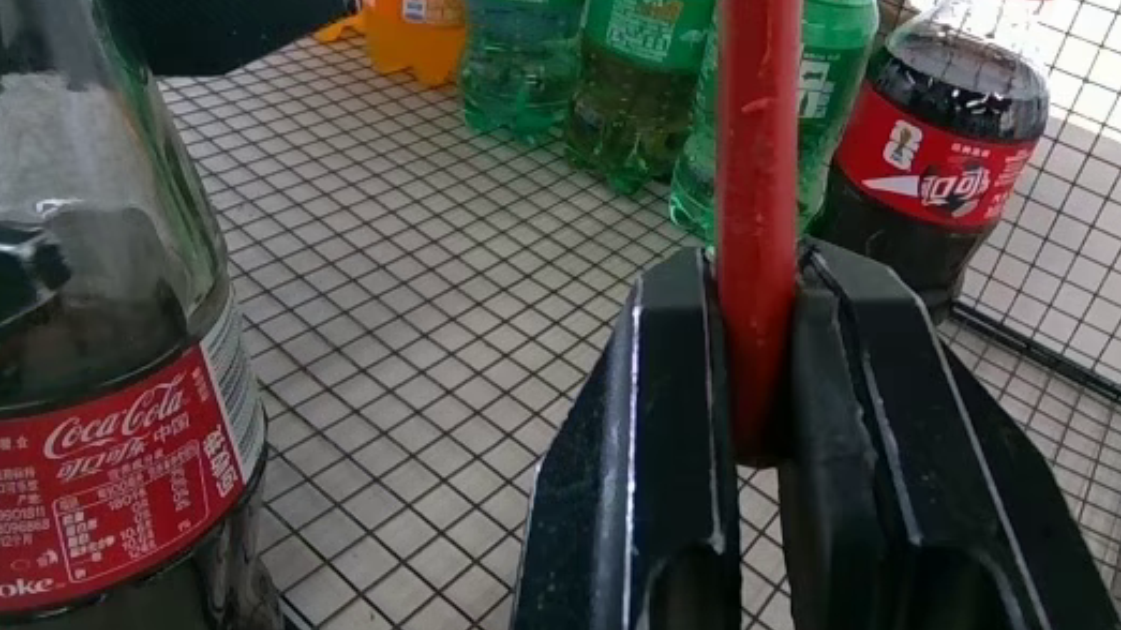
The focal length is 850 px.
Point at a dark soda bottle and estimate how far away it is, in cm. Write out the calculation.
Pixel: (950, 118)
Edges: (870, 63), (1035, 145)
Apparent span = sqrt((1035 - 870)^2 + (145 - 63)^2) = 184 px
Actual span: about 6.0 cm
Distance from the camera = focal length * actual span / apparent span = 850 * 6.0 / 184 = 27.7 cm
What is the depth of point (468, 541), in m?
0.227
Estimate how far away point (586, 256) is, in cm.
35.0
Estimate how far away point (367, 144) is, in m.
0.389
